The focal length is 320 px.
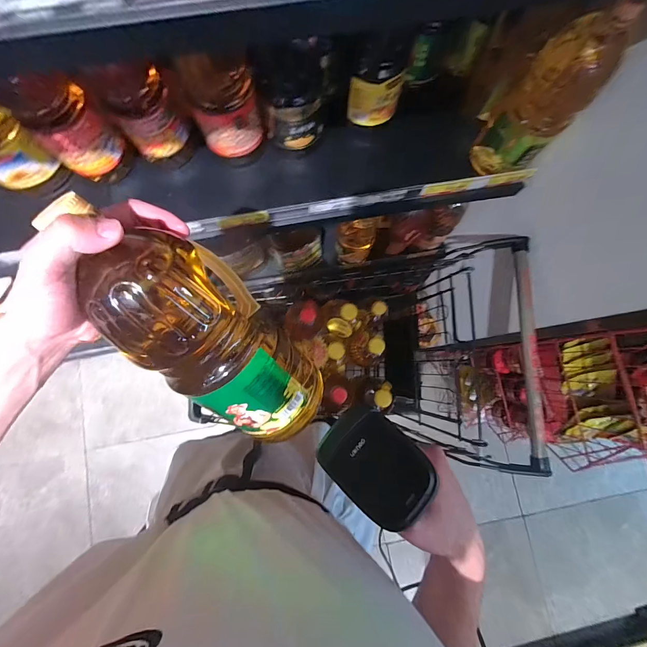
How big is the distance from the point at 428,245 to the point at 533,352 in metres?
0.440

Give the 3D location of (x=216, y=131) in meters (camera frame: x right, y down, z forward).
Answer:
(-0.177, -0.319, 0.532)

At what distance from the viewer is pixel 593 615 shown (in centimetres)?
126.6

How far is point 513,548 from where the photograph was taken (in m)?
1.335

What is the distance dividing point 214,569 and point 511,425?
90.5 cm

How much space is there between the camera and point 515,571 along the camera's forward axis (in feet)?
4.347

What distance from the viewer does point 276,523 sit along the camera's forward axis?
1.080 ft

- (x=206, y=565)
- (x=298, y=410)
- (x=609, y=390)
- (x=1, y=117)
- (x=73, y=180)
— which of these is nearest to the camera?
(x=206, y=565)

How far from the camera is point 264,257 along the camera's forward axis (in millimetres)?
942

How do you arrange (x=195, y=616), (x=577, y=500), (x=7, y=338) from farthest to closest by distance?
1. (x=577, y=500)
2. (x=7, y=338)
3. (x=195, y=616)

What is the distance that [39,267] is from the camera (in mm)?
193

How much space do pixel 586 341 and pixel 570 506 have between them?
1024 mm

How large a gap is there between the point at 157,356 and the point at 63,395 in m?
1.469

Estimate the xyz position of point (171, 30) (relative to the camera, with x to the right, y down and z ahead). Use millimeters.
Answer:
(-230, -446, 483)

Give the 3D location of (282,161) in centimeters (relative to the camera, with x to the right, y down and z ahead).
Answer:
(-8.0, -31.4, 61.8)

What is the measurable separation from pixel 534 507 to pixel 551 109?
1442mm

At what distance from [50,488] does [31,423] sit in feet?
0.875

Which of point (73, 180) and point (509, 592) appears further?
point (509, 592)

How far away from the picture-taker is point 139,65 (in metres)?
0.490

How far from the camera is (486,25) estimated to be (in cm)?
53.7

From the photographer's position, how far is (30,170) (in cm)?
54.6

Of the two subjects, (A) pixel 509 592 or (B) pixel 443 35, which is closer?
(B) pixel 443 35

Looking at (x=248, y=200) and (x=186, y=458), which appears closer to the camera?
(x=186, y=458)
